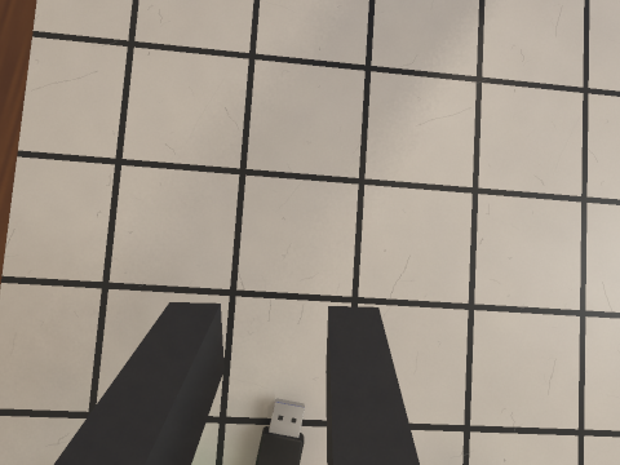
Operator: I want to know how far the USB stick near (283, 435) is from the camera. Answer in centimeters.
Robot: 16.2
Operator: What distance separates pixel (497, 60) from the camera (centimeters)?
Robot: 18.6
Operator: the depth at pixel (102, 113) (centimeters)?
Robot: 17.5
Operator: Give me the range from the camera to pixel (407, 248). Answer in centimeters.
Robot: 17.7
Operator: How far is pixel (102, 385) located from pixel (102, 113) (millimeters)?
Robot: 110
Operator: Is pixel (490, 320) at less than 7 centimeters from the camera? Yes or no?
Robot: No
